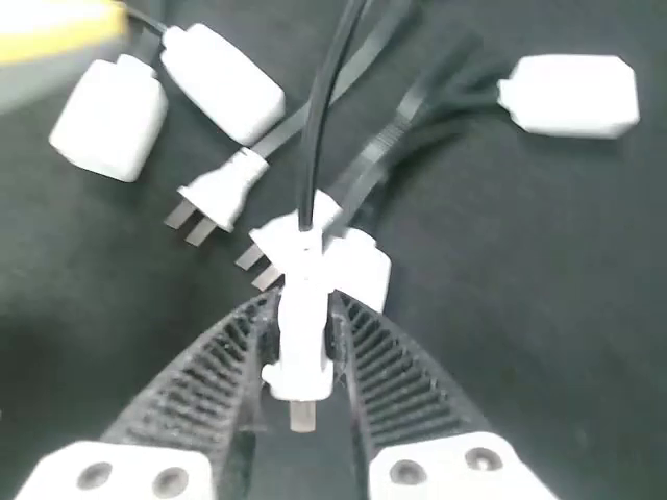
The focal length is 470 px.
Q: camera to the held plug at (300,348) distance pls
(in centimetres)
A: 11.9 centimetres
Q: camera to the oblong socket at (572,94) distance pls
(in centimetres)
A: 22.1 centimetres
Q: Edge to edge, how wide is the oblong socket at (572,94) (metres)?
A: 0.038 metres
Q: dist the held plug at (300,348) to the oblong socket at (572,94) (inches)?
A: 7.3 inches
